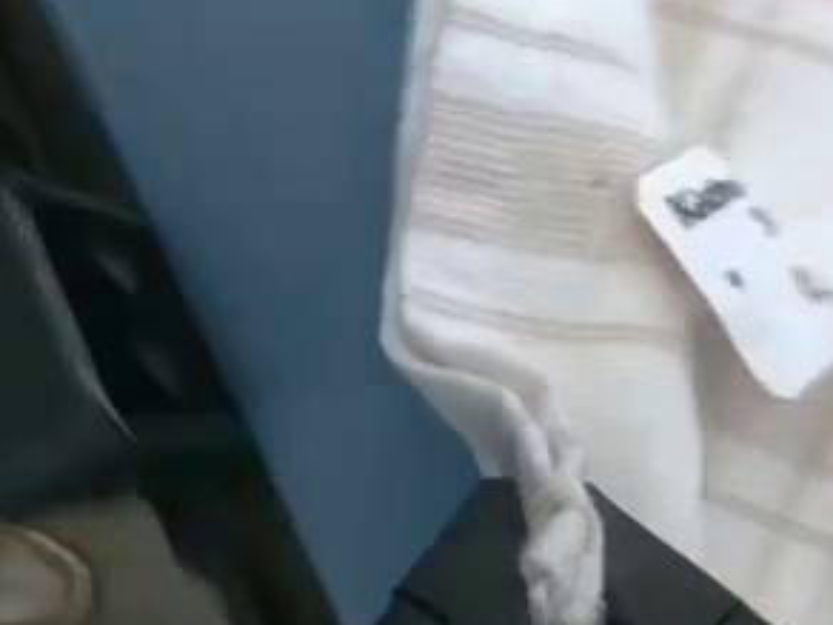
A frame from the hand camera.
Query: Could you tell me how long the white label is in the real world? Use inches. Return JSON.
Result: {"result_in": 1.7}
